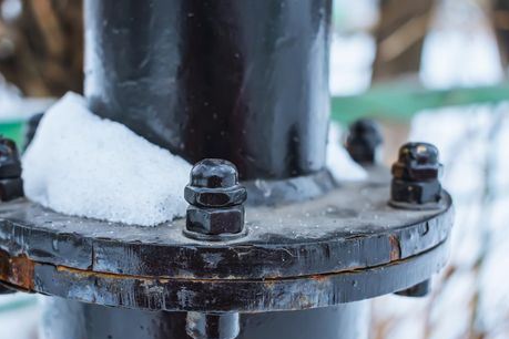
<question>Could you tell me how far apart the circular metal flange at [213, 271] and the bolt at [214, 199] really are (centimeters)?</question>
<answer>3.2</answer>
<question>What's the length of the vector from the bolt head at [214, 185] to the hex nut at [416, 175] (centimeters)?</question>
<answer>14.1</answer>
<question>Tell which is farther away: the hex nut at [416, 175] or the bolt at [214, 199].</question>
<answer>hex nut</answer>
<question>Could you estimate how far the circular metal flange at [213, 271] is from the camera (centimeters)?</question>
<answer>46.1</answer>
